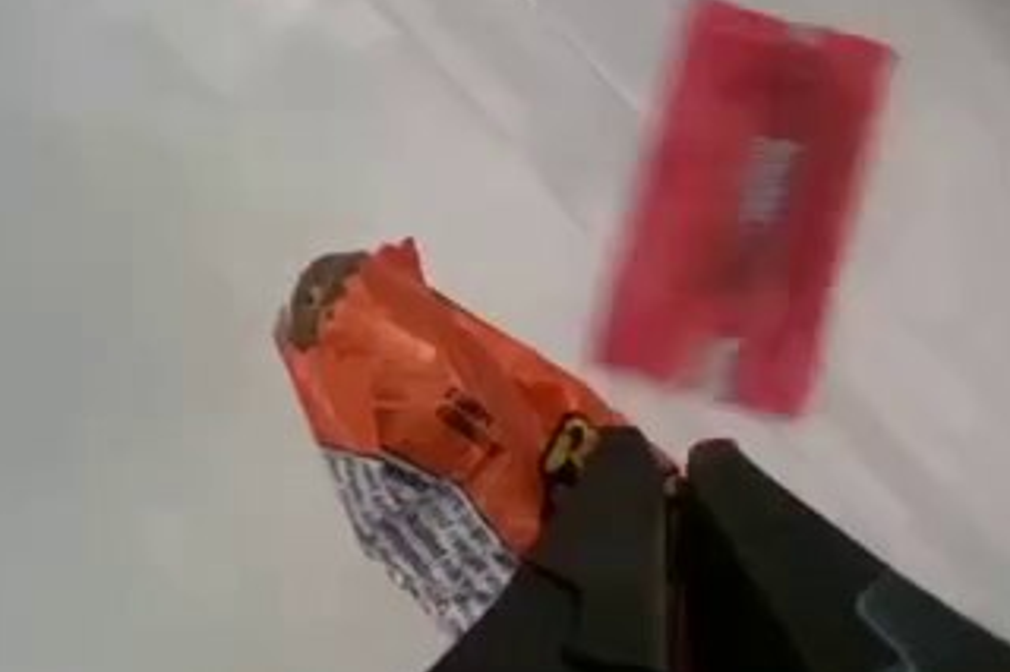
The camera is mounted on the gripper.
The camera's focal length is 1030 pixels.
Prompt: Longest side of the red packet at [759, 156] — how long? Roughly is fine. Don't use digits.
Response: Eleven centimetres

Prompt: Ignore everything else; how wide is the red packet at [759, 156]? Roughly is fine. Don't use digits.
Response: Six centimetres

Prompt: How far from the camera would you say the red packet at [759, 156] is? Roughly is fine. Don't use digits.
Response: Twenty-eight centimetres

